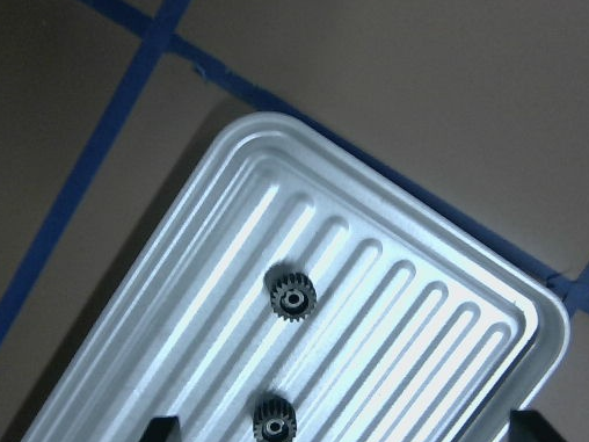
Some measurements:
What is the vector from the point where the gripper's fingertips close together to the small black bearing gear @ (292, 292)? Camera axes: x right, y down, z forward. Unit: inches.
Answer:
[-0.6, -1.2, 3.4]
